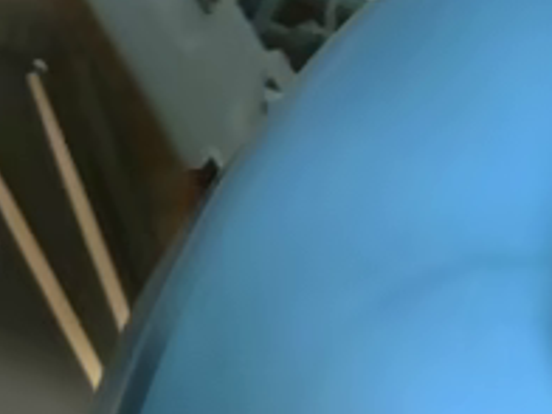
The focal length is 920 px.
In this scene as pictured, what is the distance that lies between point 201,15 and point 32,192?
0.11 metres

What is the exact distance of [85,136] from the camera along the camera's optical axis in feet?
1.44

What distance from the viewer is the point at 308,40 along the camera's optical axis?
1.613 feet

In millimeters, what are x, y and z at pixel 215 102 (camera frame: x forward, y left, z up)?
(415, 28, 46)

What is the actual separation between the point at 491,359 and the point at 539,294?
0.048ft

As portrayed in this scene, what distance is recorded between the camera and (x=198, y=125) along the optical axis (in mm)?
433

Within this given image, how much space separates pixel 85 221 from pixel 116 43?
9.8 cm

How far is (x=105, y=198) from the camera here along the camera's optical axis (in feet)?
1.41

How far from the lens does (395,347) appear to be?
15.0cm

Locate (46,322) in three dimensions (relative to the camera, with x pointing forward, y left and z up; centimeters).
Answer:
(39.9, 10.2, -5.1)

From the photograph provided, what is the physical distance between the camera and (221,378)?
0.12 metres

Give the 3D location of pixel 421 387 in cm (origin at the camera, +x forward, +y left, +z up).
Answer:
(15.3, -2.2, -2.9)

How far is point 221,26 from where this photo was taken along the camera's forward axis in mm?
391

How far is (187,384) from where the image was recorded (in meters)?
0.12

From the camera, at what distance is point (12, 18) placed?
1.477 feet
